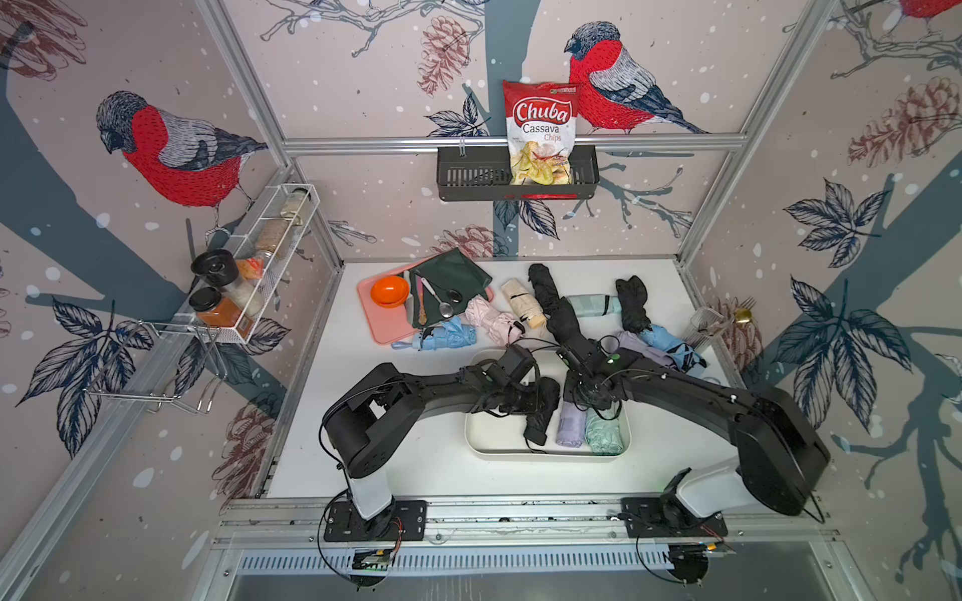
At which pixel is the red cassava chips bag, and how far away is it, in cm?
(541, 132), 84.0 cm
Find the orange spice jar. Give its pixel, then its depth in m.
(226, 312), 0.628 m
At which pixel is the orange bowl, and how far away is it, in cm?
(388, 292), 109.0 cm
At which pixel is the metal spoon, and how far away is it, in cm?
(446, 309), 110.0 cm
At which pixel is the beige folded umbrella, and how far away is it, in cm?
(521, 302), 106.7 cm
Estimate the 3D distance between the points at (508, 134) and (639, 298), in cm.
59.0
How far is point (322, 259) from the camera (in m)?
1.214
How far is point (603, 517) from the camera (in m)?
0.760
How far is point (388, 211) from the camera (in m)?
1.144
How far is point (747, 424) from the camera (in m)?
0.439
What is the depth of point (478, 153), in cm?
94.3
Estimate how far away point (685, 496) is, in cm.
62.5
